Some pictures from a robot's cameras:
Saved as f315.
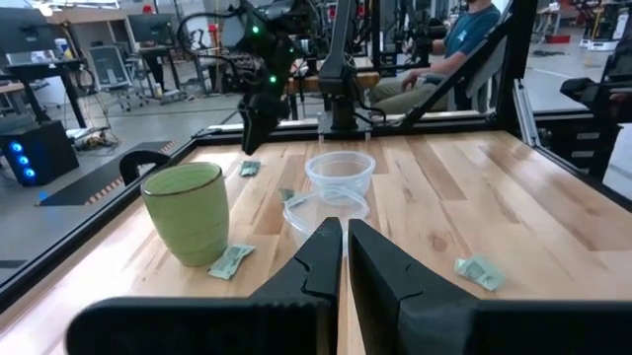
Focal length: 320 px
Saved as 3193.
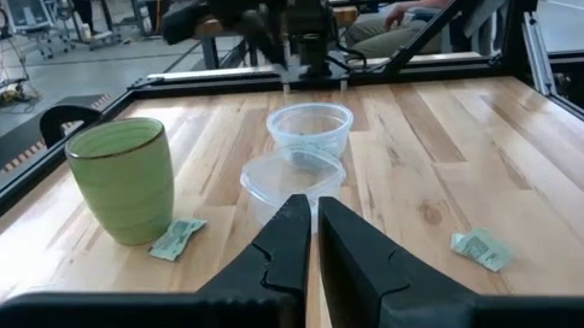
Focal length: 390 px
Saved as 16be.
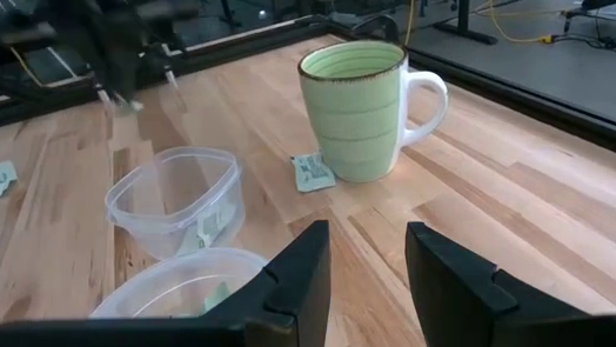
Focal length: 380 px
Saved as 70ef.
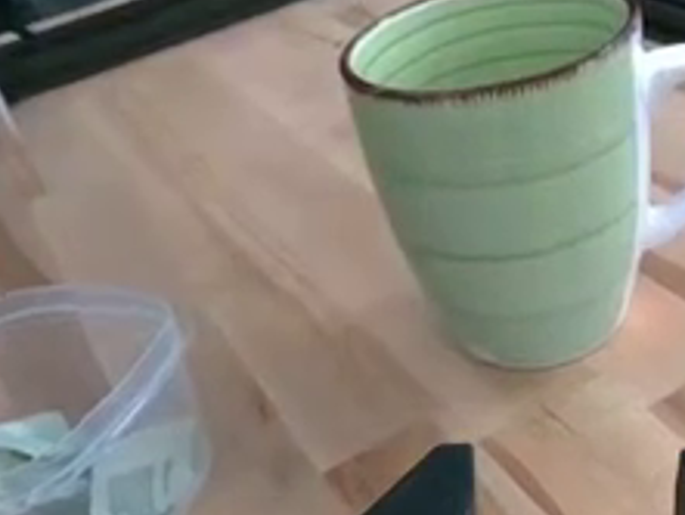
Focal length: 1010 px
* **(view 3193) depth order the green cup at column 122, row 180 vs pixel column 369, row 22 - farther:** pixel column 369, row 22
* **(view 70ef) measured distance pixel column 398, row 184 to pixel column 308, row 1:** 46.5 cm
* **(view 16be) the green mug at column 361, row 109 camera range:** 28.3 cm
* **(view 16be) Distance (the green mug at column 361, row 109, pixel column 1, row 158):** 48.5 cm
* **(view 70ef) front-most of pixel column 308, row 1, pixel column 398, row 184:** pixel column 398, row 184
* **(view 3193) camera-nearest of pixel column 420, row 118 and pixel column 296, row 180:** pixel column 296, row 180
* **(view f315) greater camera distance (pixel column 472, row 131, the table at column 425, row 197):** pixel column 472, row 131
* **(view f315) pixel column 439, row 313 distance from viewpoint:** 4.4 cm
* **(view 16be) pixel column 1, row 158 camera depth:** 50.9 cm
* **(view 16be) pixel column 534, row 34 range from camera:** 307.2 cm
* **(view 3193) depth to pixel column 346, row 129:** 47.1 cm
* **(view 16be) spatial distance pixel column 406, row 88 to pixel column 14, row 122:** 60.7 cm
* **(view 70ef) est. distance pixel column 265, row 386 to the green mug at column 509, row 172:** 12.3 cm
